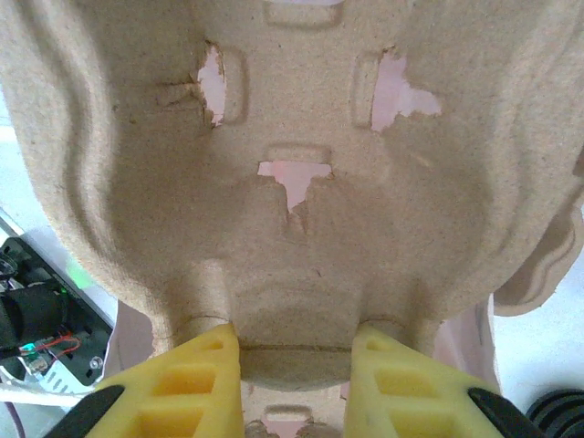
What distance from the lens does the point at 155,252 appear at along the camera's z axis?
0.270 ft

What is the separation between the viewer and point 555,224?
0.266m

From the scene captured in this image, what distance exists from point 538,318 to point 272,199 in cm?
34.7

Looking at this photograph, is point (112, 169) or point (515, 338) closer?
point (112, 169)

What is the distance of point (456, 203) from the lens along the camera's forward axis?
8.1cm

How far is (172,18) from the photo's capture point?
0.244 ft

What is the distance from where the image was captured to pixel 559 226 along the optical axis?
0.263m

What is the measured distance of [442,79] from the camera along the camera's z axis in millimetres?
79

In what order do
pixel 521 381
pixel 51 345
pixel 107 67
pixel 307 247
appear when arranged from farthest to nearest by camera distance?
1. pixel 51 345
2. pixel 521 381
3. pixel 307 247
4. pixel 107 67

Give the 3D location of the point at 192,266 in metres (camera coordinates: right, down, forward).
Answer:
(-0.023, 0.011, 0.086)

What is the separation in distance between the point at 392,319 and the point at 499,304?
22.1cm

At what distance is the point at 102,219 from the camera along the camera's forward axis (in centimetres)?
7.3

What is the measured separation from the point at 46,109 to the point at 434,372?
87 millimetres

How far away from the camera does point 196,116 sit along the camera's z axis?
0.282 feet

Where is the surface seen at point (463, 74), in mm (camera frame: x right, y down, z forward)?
(36, -30, 73)

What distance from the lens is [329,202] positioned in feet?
0.313

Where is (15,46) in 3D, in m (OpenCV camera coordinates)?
(-0.044, -0.028, 0.058)

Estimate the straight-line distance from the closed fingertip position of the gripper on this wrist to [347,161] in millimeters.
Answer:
53

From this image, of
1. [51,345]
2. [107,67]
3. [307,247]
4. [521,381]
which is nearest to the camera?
[107,67]

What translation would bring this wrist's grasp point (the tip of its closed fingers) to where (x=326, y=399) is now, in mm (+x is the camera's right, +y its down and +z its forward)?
(9, 17, 7)

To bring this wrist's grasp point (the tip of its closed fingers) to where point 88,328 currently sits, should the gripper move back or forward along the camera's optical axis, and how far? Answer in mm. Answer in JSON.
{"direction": "forward", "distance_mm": 321}

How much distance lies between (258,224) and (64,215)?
0.138 ft

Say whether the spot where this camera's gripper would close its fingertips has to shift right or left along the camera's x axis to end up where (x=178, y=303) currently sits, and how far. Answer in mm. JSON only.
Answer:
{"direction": "left", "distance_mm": 29}

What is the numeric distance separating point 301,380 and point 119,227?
55 mm

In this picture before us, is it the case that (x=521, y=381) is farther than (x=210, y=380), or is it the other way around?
(x=521, y=381)

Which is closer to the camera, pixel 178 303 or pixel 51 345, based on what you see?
pixel 178 303
